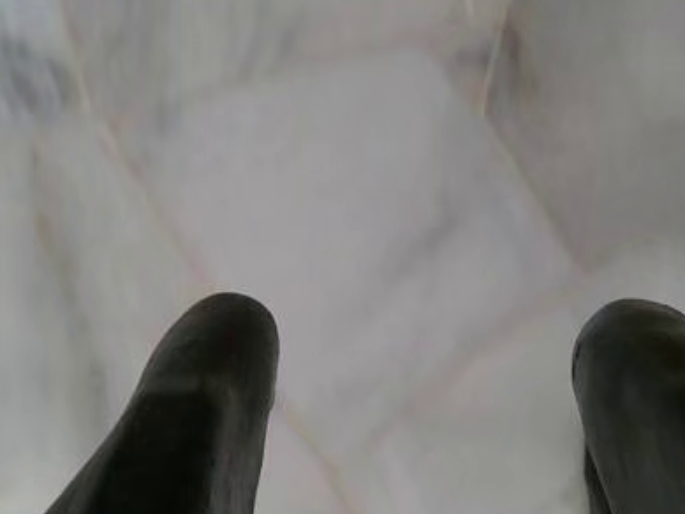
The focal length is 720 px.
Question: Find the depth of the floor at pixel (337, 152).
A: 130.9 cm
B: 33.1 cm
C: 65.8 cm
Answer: C

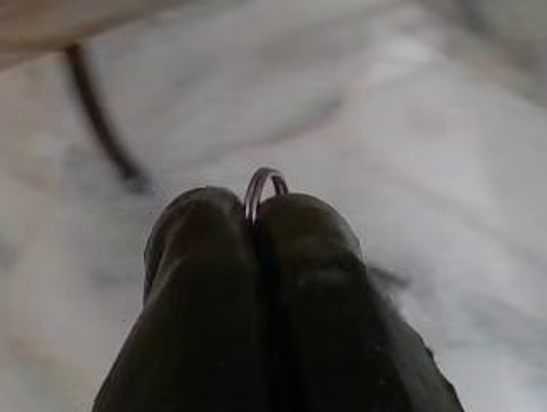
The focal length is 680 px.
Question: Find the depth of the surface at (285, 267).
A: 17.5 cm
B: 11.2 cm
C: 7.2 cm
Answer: C

